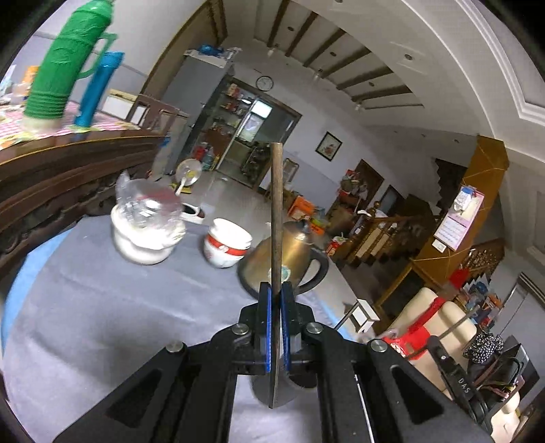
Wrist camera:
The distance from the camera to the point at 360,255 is 125.6 inches.
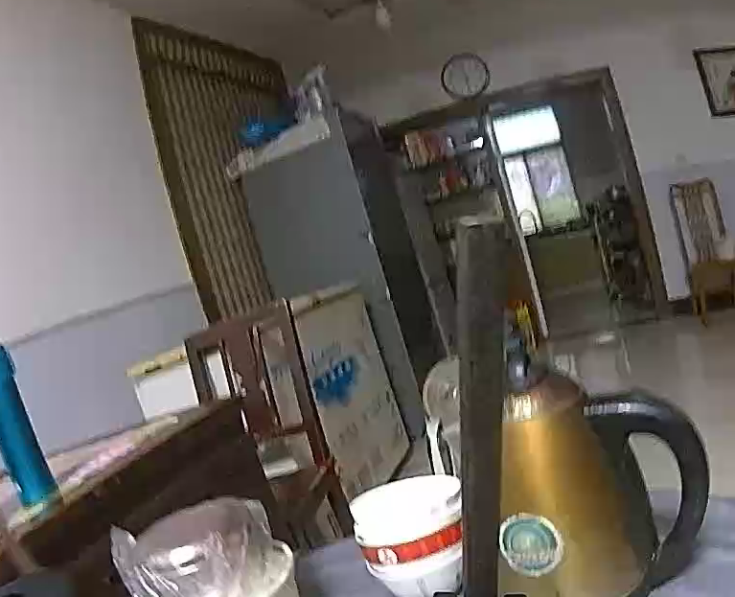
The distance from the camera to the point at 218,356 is 70.0 inches.
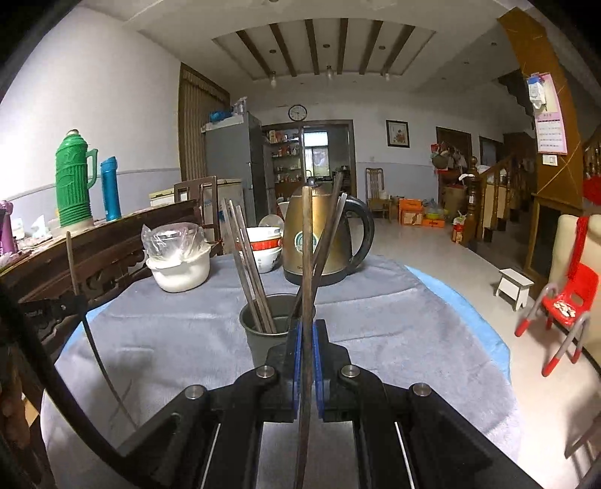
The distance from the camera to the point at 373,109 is 144.2 inches.
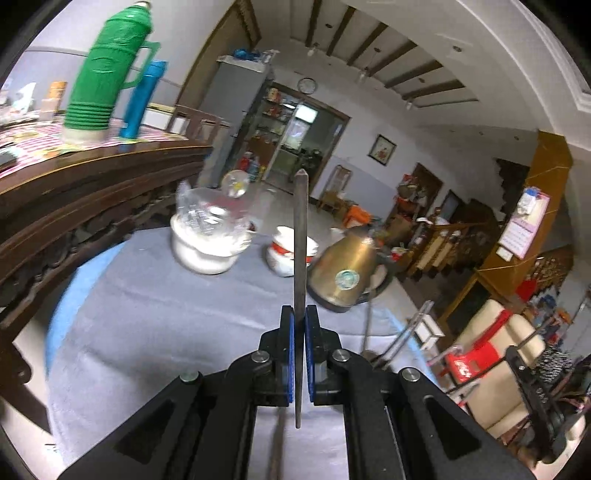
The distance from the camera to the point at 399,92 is 116.0 inches.
